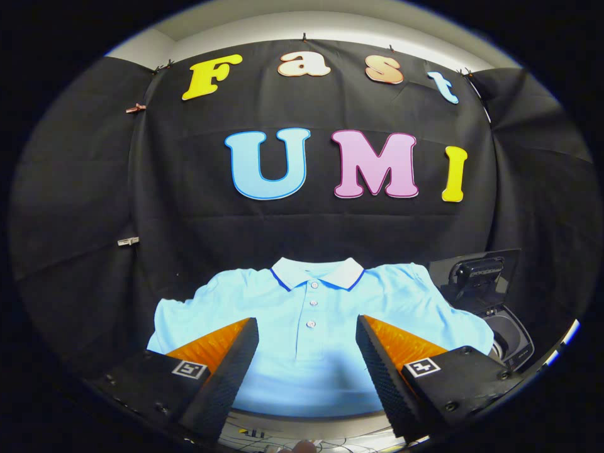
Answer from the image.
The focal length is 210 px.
How far does the camera sit from the spot at pixel (483,242)? [inches] Roughly is fine. Reply in plain English.
=> 32 inches.
Find the distance between the spot at pixel (396,177) and the camera. [inches] Roughly is fine. Reply in plain English.
=> Approximately 30 inches.
What's the depth of the spot at pixel (396,238) in this frame? [inches] Roughly is fine. Reply in plain English.
=> Close to 32 inches.
